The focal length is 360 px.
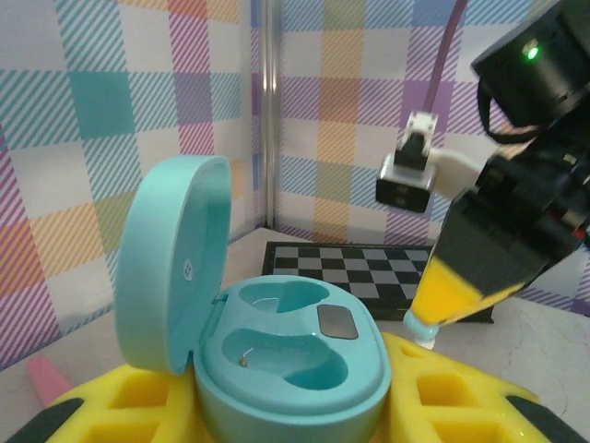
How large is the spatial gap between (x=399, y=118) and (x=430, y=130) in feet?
1.571

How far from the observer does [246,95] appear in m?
0.778

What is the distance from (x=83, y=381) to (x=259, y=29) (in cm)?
70.3

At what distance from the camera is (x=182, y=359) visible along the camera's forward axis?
2.54 inches

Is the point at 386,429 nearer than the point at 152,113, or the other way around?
the point at 386,429

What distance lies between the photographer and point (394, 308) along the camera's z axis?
0.527 meters

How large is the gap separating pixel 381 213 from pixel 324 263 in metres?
0.228

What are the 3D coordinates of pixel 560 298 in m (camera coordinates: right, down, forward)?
(0.490, 0.137, 0.647)

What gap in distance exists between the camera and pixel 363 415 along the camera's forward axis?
0.057m

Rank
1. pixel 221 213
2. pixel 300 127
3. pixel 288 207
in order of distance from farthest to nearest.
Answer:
pixel 288 207
pixel 300 127
pixel 221 213

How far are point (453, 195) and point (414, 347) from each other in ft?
0.694

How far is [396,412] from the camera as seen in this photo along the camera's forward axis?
0.058 metres

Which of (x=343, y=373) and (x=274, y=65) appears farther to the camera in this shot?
(x=274, y=65)

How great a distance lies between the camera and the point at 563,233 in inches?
7.66

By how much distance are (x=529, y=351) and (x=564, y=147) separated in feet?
1.217

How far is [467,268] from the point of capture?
20.6cm

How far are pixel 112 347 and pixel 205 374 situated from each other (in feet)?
1.615

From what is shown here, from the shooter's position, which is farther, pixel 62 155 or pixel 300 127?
pixel 300 127

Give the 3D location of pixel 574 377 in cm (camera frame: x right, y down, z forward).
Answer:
(35.7, 19.3, 44.9)

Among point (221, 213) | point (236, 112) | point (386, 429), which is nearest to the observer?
point (386, 429)

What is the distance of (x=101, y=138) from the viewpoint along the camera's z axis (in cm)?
51.7

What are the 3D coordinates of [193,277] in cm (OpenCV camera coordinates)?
(-2.3, 1.3, 8.6)

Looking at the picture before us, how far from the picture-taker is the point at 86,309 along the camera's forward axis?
54.7cm
